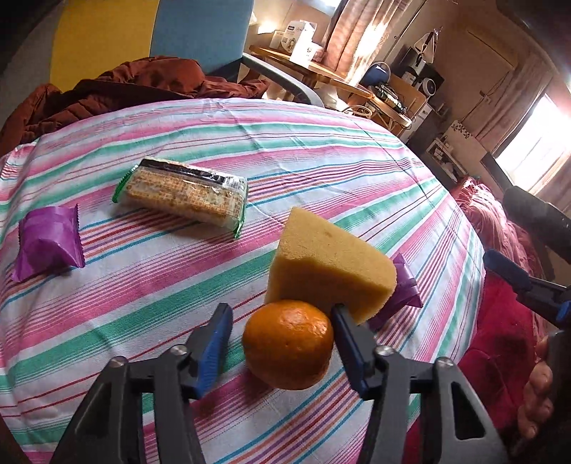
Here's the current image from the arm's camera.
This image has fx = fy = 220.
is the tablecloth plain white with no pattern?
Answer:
No, it's striped
Guess how far the spot at x=329, y=262 is from the lens. Report lengths in metres.
Answer:
0.110
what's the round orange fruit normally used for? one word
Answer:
Eating
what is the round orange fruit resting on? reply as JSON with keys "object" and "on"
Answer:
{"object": "round orange fruit", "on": "striped tablecloth"}
Can you estimate how far the purple packet at x=403, y=285 is from the spot at x=329, y=262 (metres)?
Answer:
0.089
